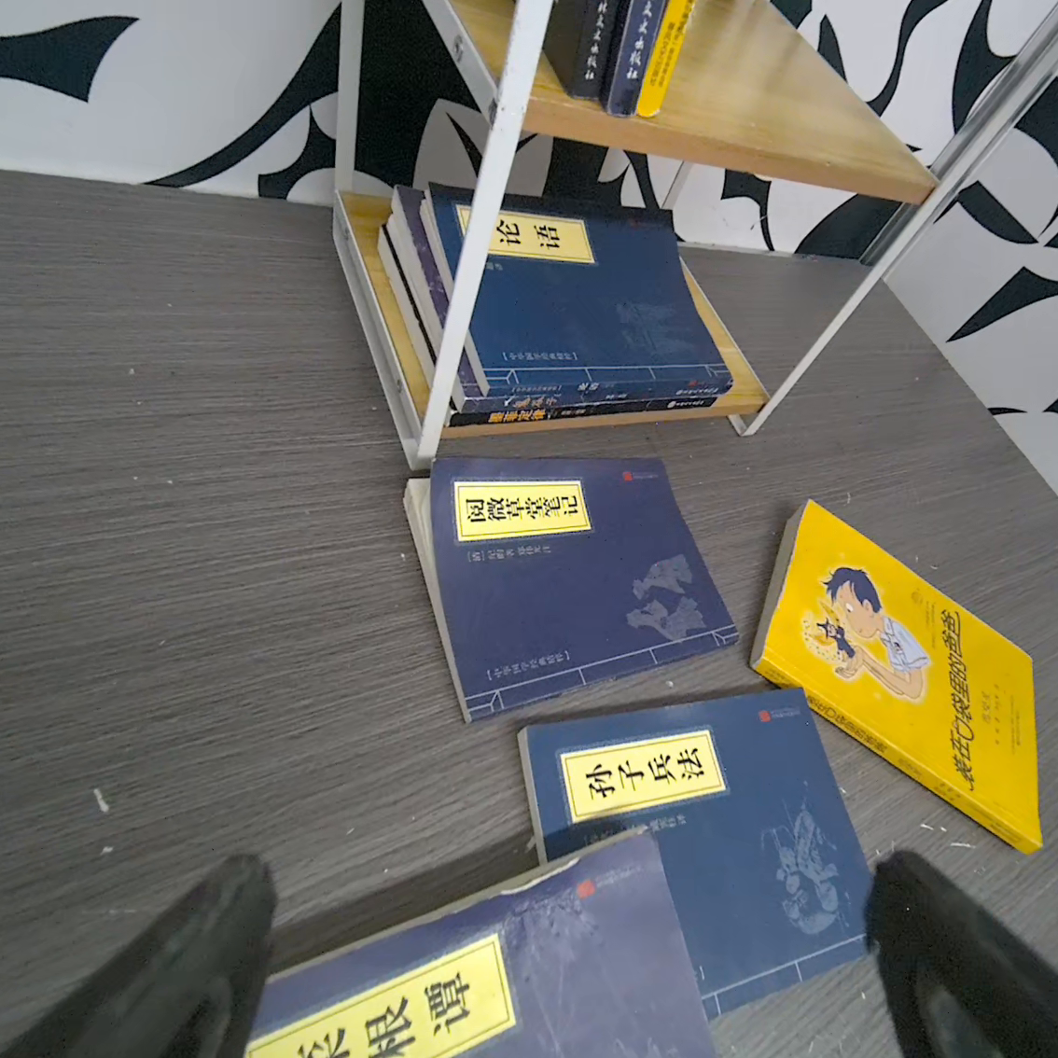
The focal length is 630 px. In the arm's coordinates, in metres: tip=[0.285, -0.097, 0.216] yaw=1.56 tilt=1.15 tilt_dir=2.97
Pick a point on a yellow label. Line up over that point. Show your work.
Yellow label: at (361, 1047)
Where the gripper would land: (395, 989)
Offset right in the image ≈ -0.009 m
Offset up in the image ≈ -0.016 m
Image right, in the arm's axes = (cos(yaw), sin(yaw)) = (cos(1.56), sin(1.56)) = (0.011, 1.000)
Image up, in the arm's axes = (-sin(yaw), cos(yaw)) = (-1.000, 0.011)
Move = offset right · image right + offset up · image up = -0.009 · (0.011, 1.000) + (-0.016) · (-1.000, 0.011) = (0.016, -0.009) m
New position = tip + move = (0.285, -0.097) + (0.016, -0.009) = (0.301, -0.106) m
Length of the move = √(0.016² + (-0.009)²) = 0.018 m
Lined up before moving (within 0.02 m)? 0.018 < 0.02, so yes
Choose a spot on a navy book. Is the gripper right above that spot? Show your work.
Navy book: at (716, 772)
Where the gripper would land: (395, 989)
Offset right in the image ≈ 0.161 m
Offset up in the image ≈ 0.095 m
Image right, in the arm's axes = (cos(yaw), sin(yaw)) = (cos(1.56), sin(1.56)) = (0.011, 1.000)
Image up, in the arm's axes = (-sin(yaw), cos(yaw)) = (-1.000, 0.011)
Move = offset right · image right + offset up · image up = 0.161 · (0.011, 1.000) + 0.095 · (-1.000, 0.011) = (-0.093, 0.162) m
New position = tip + move = (0.285, -0.097) + (-0.093, 0.162) = (0.192, 0.065) m
Length of the move = √((-0.093)² + 0.162²) = 0.187 m
Lined up (within 0.02 m)? 0.187 ≥ 0.02, so no
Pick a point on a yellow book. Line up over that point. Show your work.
Yellow book: at (902, 666)
Where the gripper would land: (395, 989)
Offset right in the image ≈ 0.320 m
Offset up in the image ≈ 0.176 m
Image right, in the arm's axes = (cos(yaw), sin(yaw)) = (cos(1.56), sin(1.56)) = (0.011, 1.000)
Image up, in the arm's axes = (-sin(yaw), cos(yaw)) = (-1.000, 0.011)
Move = offset right · image right + offset up · image up = 0.320 · (0.011, 1.000) + 0.176 · (-1.000, 0.011) = (-0.172, 0.322) m
New position = tip + move = (0.285, -0.097) + (-0.172, 0.322) = (0.113, 0.225) m
Length of the move = √((-0.172)² + 0.322²) = 0.365 m
Lined up before moving (within 0.02 m)? 0.365 ≥ 0.02, so no
